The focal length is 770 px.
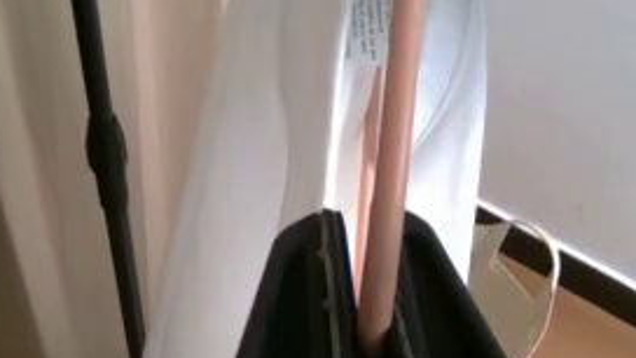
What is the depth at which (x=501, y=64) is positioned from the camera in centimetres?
149.5

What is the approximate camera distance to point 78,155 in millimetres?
953

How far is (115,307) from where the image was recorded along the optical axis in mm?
1153

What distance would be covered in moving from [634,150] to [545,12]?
29.4 cm

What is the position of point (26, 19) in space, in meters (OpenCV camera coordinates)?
(-0.307, -0.166, 0.818)

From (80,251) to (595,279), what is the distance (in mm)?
1054

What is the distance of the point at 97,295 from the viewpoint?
112.3 centimetres

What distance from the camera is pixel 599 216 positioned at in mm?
1516

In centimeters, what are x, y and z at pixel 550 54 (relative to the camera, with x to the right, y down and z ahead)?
(41.7, -21.9, 142.3)

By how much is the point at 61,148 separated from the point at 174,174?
0.721ft

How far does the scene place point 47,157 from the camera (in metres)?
0.937

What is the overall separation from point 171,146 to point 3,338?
350 mm

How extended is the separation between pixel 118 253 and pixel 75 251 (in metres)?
0.368

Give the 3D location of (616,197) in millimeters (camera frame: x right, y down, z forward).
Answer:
(564, 38, 1473)

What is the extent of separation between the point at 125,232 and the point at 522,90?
1.002 metres

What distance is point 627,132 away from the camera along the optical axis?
1.398m

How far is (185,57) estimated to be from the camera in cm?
102.2

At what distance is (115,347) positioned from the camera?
121.7 cm
